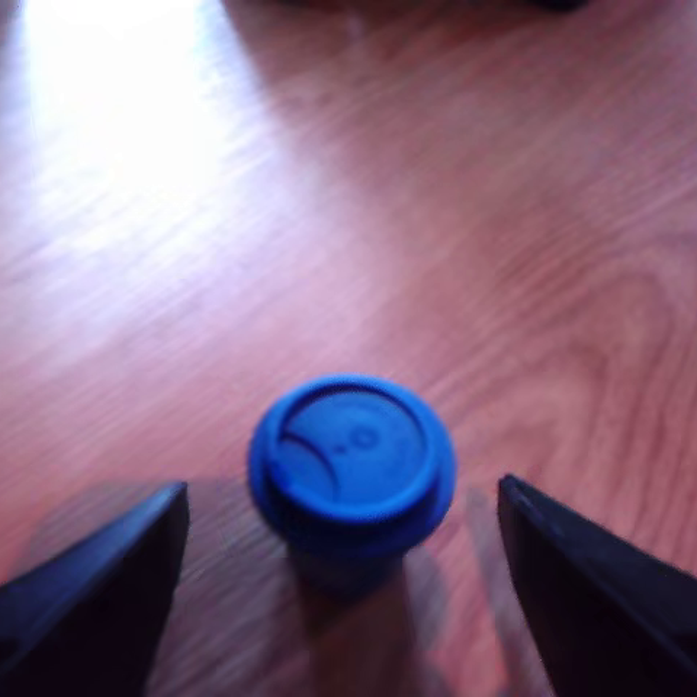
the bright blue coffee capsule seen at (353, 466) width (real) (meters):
0.034
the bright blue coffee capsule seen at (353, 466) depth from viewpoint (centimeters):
10.9
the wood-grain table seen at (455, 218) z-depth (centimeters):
21.5
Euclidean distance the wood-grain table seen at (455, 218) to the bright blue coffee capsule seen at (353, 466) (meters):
0.129
